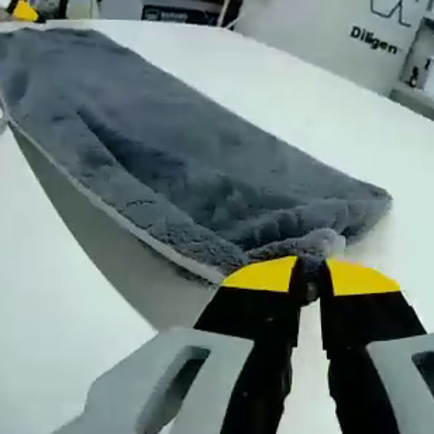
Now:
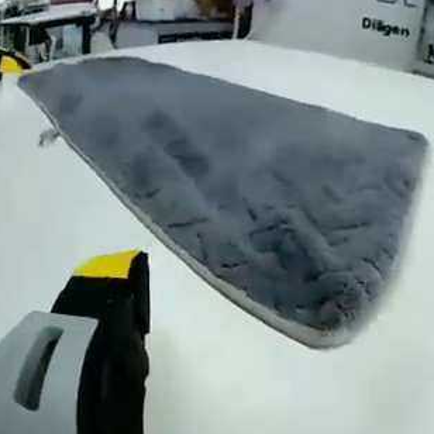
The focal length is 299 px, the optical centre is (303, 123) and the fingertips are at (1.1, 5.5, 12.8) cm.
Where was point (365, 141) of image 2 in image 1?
[311, 183]
